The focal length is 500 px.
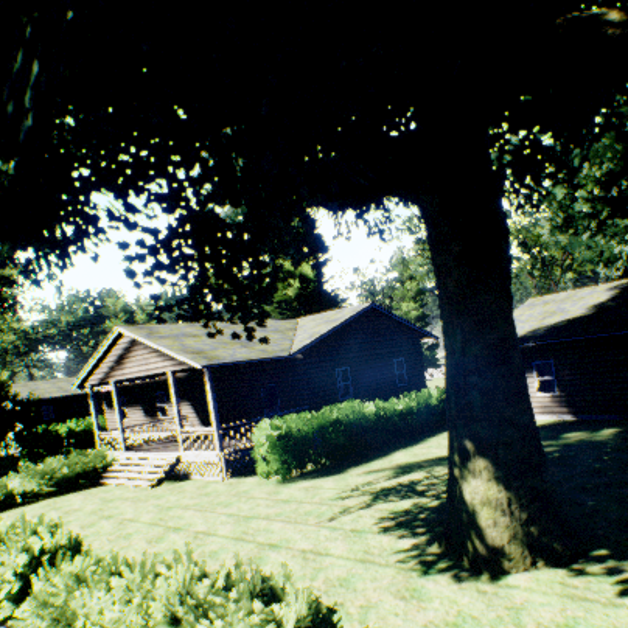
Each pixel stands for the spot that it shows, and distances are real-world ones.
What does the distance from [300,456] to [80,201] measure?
1157 centimetres

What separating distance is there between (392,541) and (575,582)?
13.0ft

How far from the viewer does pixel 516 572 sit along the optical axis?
7.50 m

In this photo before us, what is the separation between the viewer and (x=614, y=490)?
10.5 m

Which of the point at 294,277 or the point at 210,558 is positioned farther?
the point at 294,277

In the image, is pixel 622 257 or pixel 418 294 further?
pixel 418 294

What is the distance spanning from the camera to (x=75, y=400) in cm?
6502

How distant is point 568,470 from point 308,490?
7892 mm

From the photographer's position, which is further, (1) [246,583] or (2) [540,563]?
(2) [540,563]

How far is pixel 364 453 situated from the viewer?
20059mm

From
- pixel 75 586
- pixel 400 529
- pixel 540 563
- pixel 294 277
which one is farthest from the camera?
pixel 294 277

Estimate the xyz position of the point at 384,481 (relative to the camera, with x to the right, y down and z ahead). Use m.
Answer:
(2.26, 5.29, 15.00)

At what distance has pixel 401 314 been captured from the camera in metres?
67.5

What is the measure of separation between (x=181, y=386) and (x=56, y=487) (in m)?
9.00

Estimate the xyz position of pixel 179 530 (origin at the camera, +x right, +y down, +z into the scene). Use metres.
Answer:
(-3.59, 5.95, 13.55)

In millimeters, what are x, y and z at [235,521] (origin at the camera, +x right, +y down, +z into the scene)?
(-2100, 5735, 13488)

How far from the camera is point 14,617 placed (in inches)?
373

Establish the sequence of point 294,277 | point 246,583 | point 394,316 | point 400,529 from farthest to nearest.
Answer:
point 294,277, point 394,316, point 400,529, point 246,583

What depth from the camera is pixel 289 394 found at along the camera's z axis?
23.7 metres

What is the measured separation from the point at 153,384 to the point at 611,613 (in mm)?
29731

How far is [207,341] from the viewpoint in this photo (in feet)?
72.8

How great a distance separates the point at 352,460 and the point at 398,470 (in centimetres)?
317

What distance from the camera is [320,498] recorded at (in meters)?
14.3
